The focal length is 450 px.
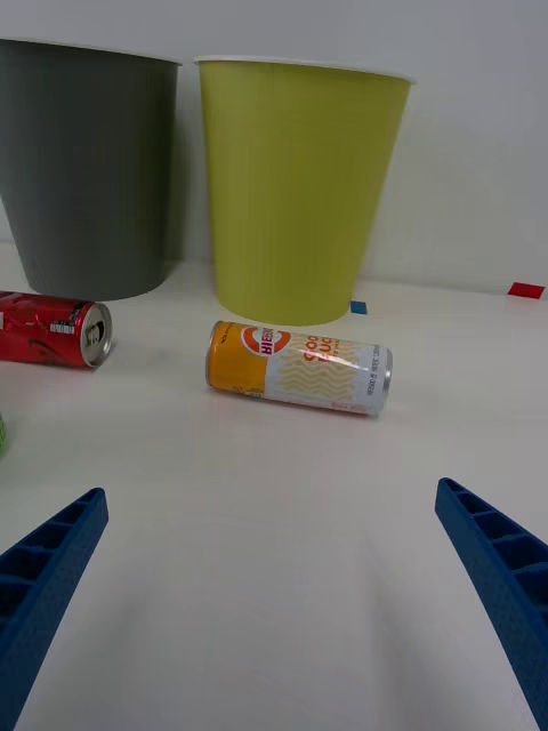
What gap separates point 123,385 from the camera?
35.0 cm

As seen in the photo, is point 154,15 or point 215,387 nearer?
point 215,387

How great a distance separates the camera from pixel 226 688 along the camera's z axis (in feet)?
0.578

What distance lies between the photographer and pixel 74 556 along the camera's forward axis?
0.120 m

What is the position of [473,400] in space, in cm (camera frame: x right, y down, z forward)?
(16.8, 2.8, 37.3)

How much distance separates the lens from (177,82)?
1.619 ft

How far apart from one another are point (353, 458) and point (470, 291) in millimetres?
405

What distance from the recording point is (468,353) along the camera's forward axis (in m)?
0.445

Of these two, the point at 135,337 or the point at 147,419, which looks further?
the point at 135,337

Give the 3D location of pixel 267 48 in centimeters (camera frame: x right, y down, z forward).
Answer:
(-0.5, -33.9, 47.2)

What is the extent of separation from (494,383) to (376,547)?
9.09 inches

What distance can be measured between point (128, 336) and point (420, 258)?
1.264 ft

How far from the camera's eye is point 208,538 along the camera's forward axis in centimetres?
23.6

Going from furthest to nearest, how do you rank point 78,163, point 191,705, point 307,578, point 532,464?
point 78,163, point 532,464, point 307,578, point 191,705

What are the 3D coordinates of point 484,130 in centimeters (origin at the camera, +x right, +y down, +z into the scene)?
(23.9, -26.6, 49.9)

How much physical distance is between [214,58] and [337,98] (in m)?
0.107

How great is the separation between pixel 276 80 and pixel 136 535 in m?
0.334

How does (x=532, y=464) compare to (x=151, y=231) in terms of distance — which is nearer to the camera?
(x=532, y=464)

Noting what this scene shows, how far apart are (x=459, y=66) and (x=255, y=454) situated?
463 mm

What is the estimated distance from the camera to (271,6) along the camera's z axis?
453 millimetres

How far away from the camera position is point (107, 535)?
232 mm

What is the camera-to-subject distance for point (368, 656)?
0.627ft

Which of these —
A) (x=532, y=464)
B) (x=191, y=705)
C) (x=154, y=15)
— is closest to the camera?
(x=191, y=705)
